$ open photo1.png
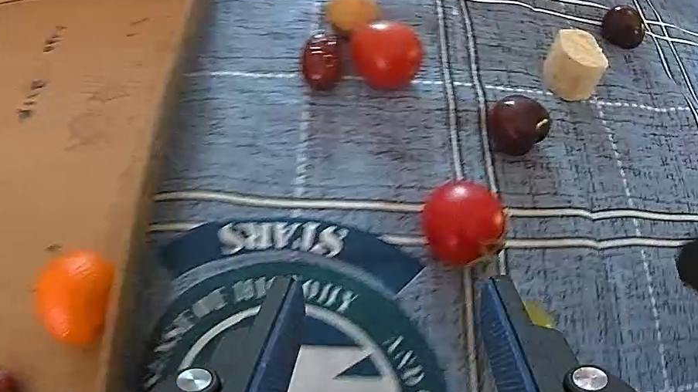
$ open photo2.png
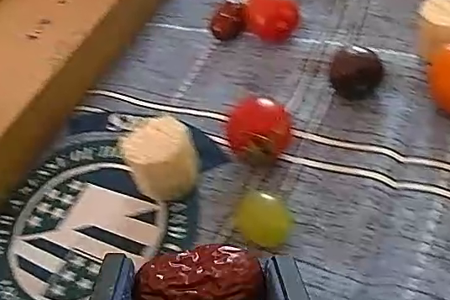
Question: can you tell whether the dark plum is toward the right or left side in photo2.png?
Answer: right

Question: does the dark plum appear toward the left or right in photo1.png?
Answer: right

